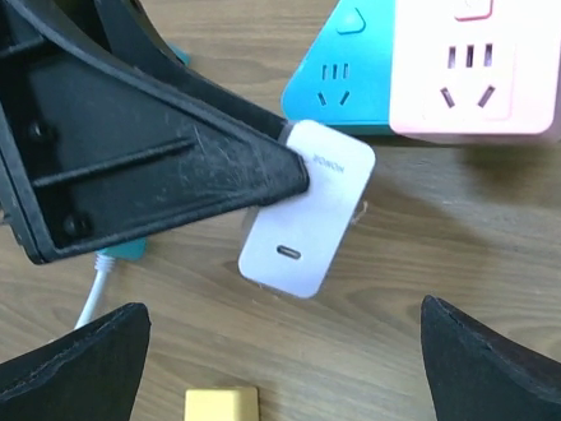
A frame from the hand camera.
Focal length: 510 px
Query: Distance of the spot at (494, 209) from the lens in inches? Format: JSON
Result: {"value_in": 9.8}
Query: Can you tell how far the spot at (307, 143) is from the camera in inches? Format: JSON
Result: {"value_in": 6.3}
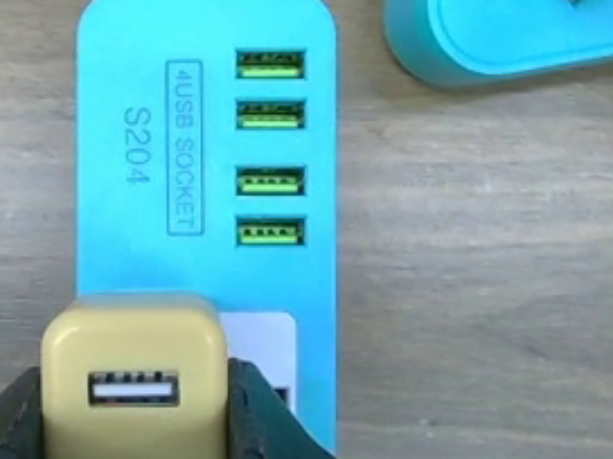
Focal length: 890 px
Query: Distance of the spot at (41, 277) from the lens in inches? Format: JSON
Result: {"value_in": 7.4}
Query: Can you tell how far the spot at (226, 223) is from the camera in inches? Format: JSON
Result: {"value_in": 6.5}
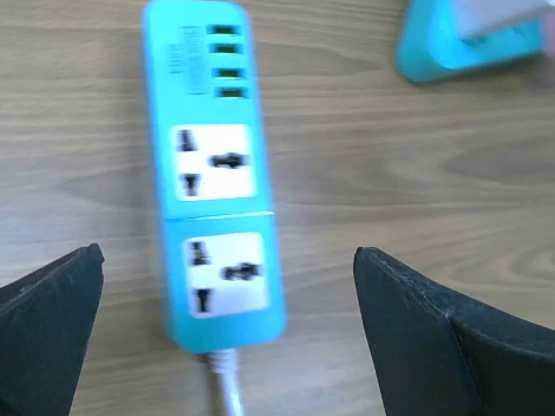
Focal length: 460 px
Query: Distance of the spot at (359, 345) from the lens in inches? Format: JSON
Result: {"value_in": 9.7}
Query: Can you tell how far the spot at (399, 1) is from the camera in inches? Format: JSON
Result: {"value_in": 11.7}
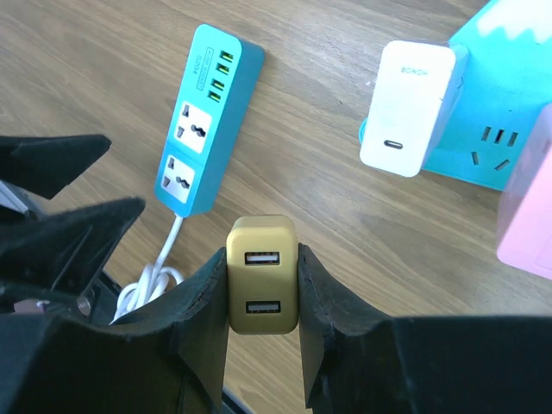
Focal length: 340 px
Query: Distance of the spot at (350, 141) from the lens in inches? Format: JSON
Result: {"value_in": 9.9}
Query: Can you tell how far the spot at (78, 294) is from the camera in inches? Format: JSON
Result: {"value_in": 9.3}
